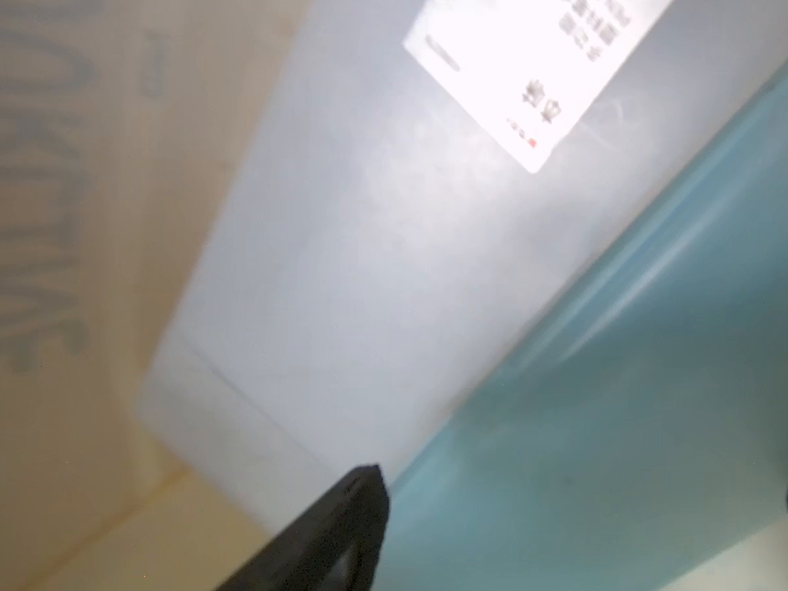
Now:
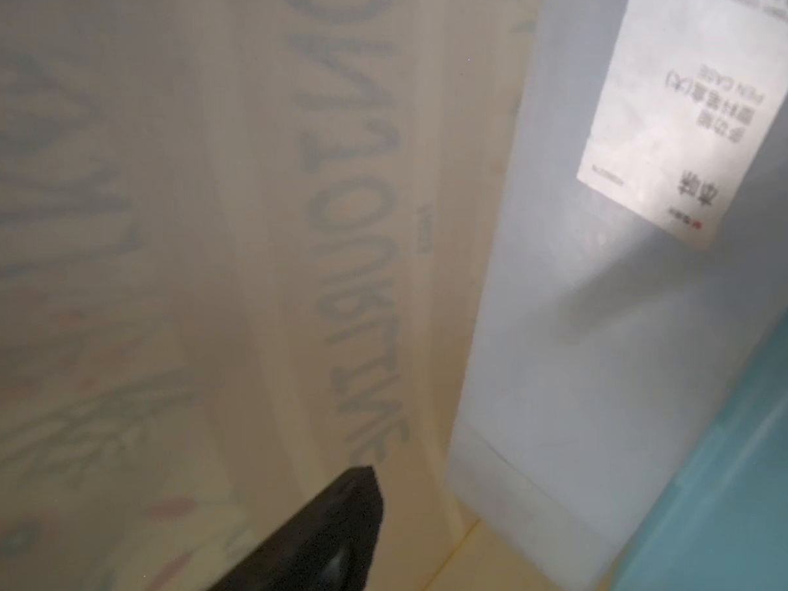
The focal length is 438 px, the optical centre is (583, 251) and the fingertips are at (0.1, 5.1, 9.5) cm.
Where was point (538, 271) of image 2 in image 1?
[328, 151]
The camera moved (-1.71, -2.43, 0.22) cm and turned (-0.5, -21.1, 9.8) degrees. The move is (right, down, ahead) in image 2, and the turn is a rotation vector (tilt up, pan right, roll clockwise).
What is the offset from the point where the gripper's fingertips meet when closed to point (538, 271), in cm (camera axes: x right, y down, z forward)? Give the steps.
Match in image 1: (328, 151)
Lens distortion: small, but non-square pixels can throw off triangulation
Depth by eye ≈ 13.1 cm
Right of the camera = (x − centre x) × depth / focal length = (538 − 583) × 13.1 / 438 = -1.3 cm
Down from the camera = (y − centre y) × depth / focal length = (271 − 251) × 13.1 / 438 = 0.6 cm
From the fingertips = (right, down, depth) − fingertips = (-1.3, 0.6, 13.1) − (0.1, 5.1, 9.5) = (-1.4, -4.5, 3.6) cm
Between the fingers? no
